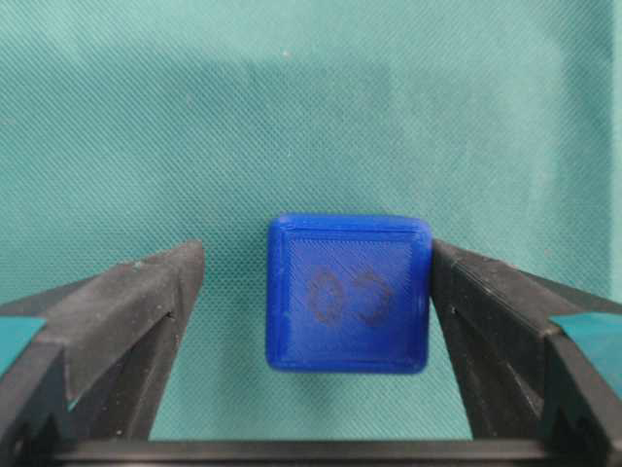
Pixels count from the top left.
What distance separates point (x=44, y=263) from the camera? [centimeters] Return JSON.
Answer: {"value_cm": 18.5}
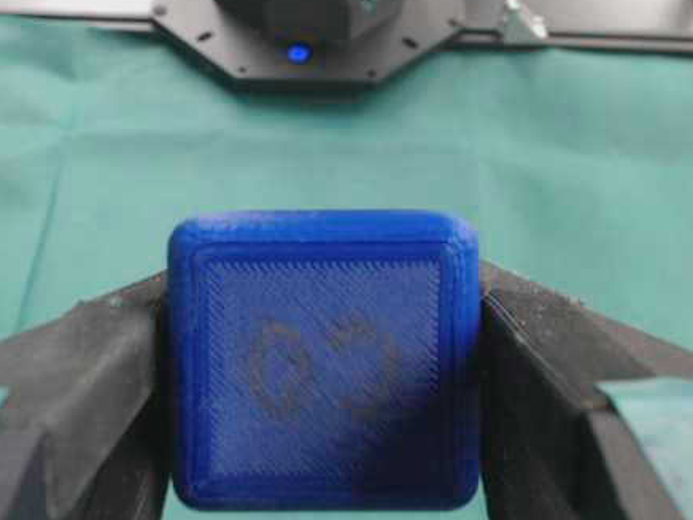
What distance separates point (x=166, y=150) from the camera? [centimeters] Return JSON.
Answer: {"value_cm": 57.8}
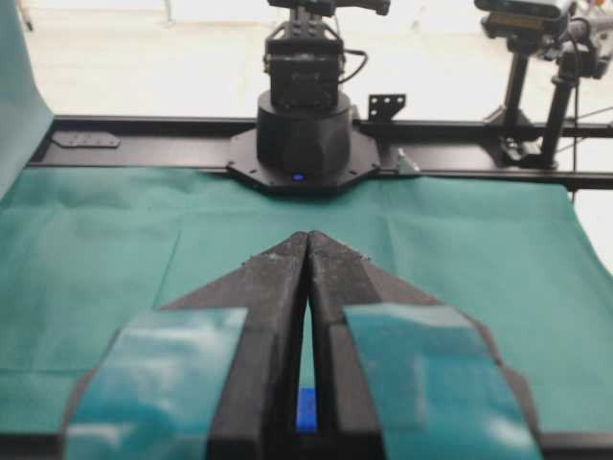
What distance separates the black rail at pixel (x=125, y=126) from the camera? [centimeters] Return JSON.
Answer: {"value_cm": 93.0}
